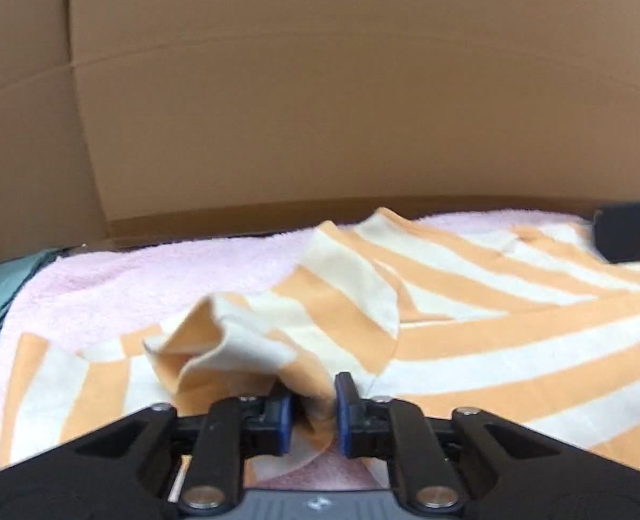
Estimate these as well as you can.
Give me the depth of the spot at column 107, row 322.
It's 8.6 inches away.

Using depth, how far is the spot at column 290, row 260 from the spot at column 551, row 303?
Somewhere around 6.8 inches.

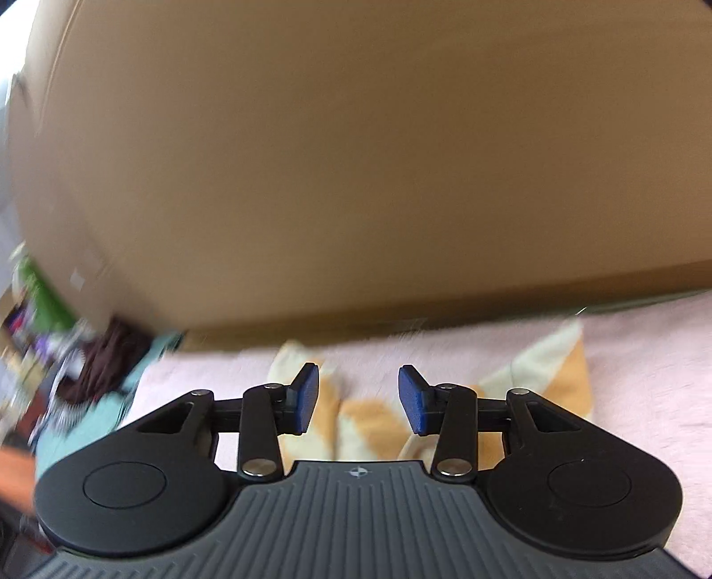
Give me the depth of the spot at column 167, row 165.
It's 8.5 inches away.

Using depth, how far is the spot at column 444, row 185 from the spot at column 217, row 72?
Somewhere around 5.8 inches.

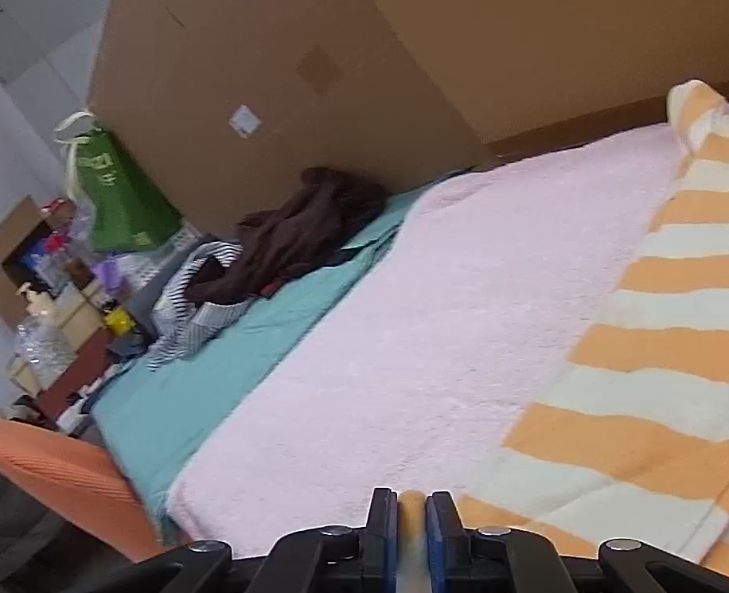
Give me the depth of the spot at column 532, row 436.
It's 9.0 inches away.

Using depth, how far is the spot at column 528, row 253 from the spot at column 532, row 436?
Somewhere around 7.2 inches.

